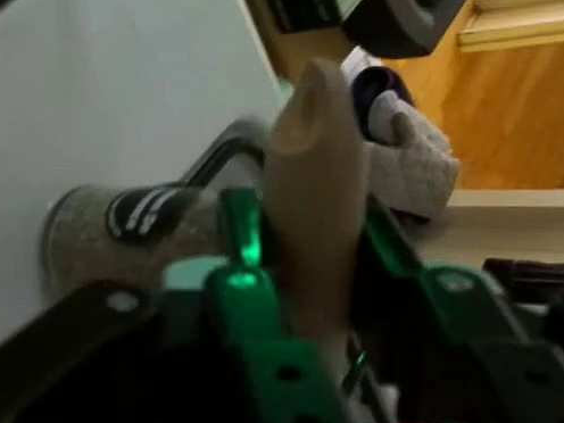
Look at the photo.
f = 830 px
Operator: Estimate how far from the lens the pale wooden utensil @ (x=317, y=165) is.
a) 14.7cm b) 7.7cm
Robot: a
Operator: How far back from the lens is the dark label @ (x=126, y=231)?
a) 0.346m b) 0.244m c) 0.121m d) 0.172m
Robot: b
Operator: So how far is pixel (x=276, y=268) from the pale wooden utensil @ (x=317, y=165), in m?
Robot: 0.021m.
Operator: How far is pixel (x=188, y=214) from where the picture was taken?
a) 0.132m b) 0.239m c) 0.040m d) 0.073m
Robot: b
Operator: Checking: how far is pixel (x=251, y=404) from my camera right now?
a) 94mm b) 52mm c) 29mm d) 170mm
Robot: a
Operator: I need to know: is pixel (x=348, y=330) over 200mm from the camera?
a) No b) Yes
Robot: a
